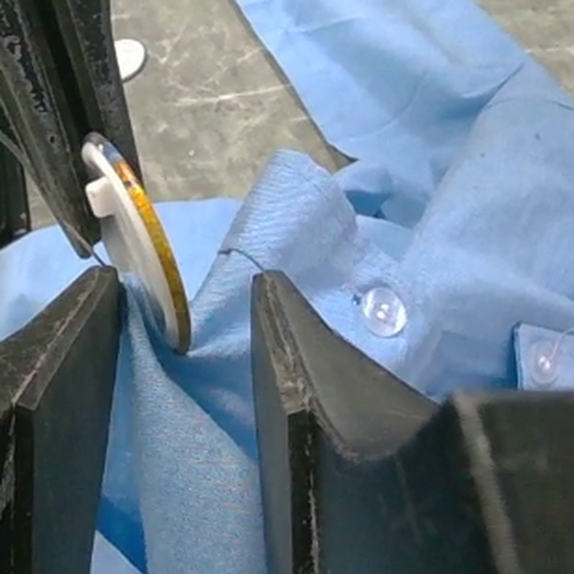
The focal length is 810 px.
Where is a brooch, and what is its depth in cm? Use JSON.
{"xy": [144, 240], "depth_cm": 14.5}
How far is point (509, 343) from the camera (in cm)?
22.2
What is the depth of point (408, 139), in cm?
47.7
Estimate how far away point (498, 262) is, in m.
0.228
